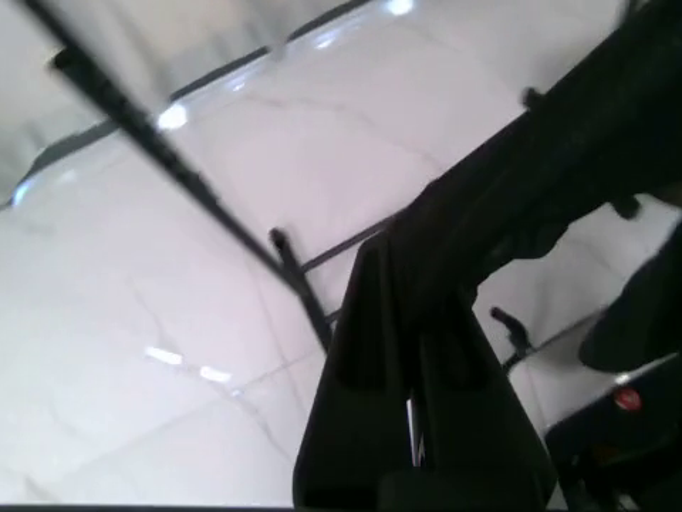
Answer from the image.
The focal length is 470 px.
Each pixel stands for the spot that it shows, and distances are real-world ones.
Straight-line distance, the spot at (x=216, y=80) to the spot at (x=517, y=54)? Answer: About 88.7 cm, straight-line.
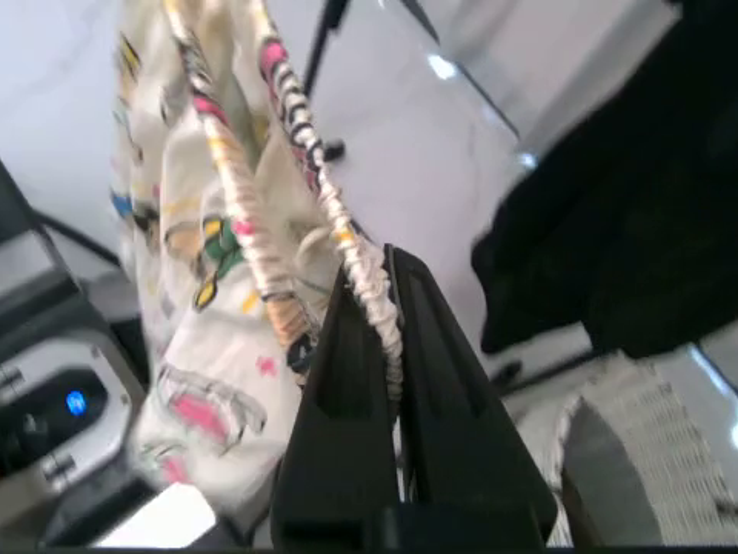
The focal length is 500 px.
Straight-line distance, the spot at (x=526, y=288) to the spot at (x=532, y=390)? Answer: About 28.9 cm, straight-line.
